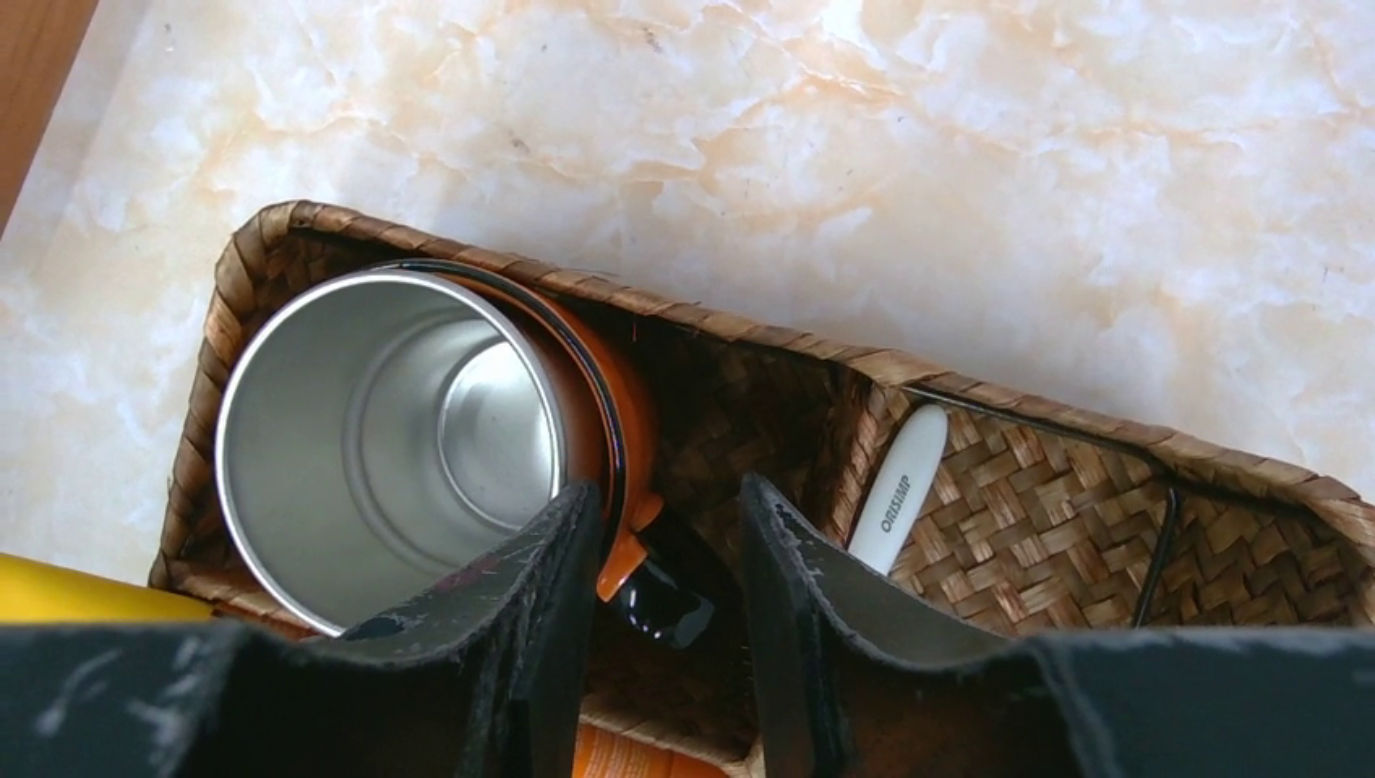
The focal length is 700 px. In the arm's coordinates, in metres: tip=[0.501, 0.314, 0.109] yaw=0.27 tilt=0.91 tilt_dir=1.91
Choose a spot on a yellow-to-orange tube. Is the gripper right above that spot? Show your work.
Yellow-to-orange tube: pixel (49, 595)
Going straight down, the gripper lands at: (697, 466)
Offset right in the picture ≈ -0.124 m
Offset up in the picture ≈ -0.022 m
Picture right, in the arm's axes = (cos(yaw), sin(yaw)) = (cos(0.27), sin(0.27)) = (0.964, 0.267)
Picture up, in the arm's axes = (-sin(yaw), cos(yaw)) = (-0.267, 0.964)
Move = offset right * picture right + offset up * picture up = -0.124 * (0.964, 0.267) + (-0.022) * (-0.267, 0.964) = (-0.114, -0.054) m
New position = tip + move = (0.501, 0.314) + (-0.114, -0.054) = (0.387, 0.260) m
Distance to move = sqrt((-0.114)^2 + (-0.054)^2) = 0.126 m
Lined up (within 0.02 m)? 0.126 >= 0.02, so no
